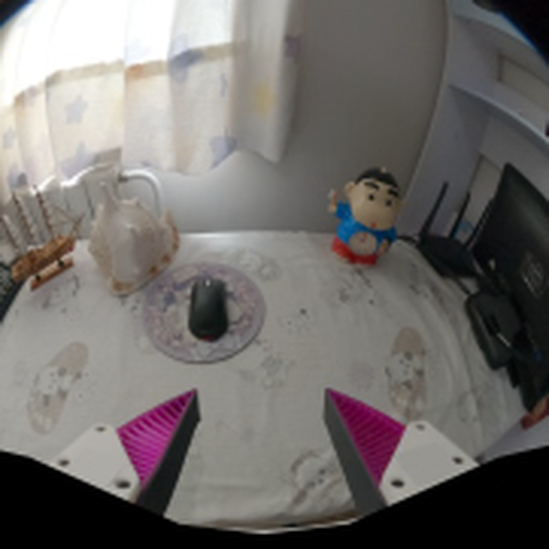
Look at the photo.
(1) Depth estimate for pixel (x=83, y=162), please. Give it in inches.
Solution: 22.4 in
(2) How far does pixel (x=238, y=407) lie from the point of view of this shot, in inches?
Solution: 13.8 in
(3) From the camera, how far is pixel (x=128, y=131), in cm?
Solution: 52.2 cm
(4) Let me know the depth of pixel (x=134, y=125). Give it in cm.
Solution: 51.4 cm
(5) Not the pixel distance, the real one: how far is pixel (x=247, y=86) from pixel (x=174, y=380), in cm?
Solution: 68.6 cm
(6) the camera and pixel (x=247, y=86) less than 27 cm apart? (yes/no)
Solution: No
